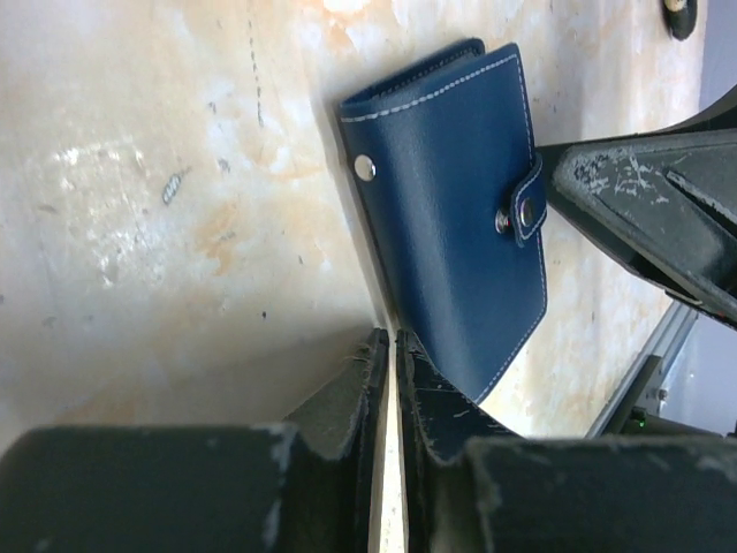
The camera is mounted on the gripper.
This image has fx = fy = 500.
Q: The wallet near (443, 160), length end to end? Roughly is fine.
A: From one end to the other, the wallet near (443, 160) is roughly 11 centimeters.
